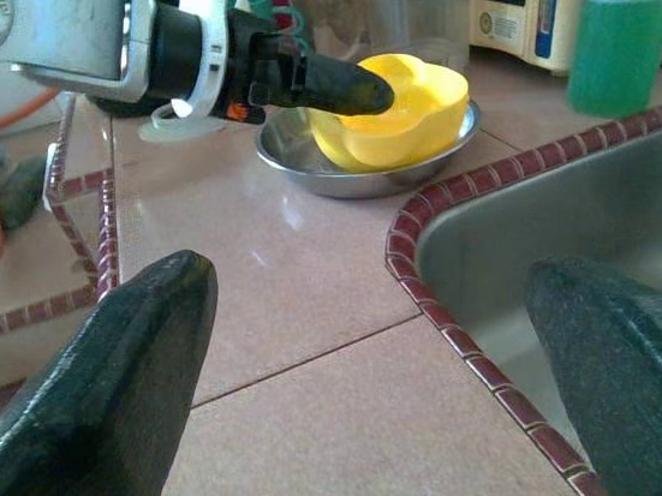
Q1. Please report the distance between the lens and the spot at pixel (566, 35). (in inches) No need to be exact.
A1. 15 in

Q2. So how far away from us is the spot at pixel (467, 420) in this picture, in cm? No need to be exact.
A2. 19 cm

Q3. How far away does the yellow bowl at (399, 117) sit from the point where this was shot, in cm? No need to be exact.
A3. 31 cm

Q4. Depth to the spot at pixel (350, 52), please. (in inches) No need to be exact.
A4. 19 in

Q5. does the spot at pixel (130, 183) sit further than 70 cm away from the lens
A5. No

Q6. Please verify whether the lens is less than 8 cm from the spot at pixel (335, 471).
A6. No

